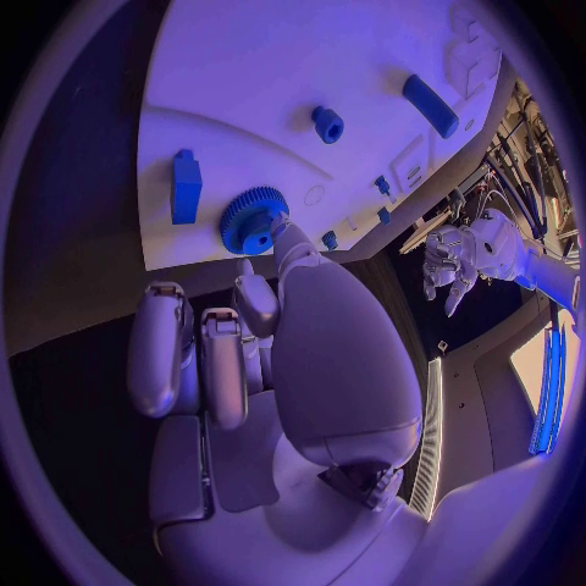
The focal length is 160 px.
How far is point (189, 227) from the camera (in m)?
0.108
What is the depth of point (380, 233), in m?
0.417
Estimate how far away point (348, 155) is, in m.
0.116
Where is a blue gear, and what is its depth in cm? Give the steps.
Position in the image: (253, 220)
Endpoints: (235, 253), (268, 186)
Size in the image = sqrt((268 - 235)**2 + (253 - 186)**2) = 75 px
True size ~ 5.5 cm
Depth = focal length * true size / size in the image = 160 * 5.5 / 75 = 11.7 cm
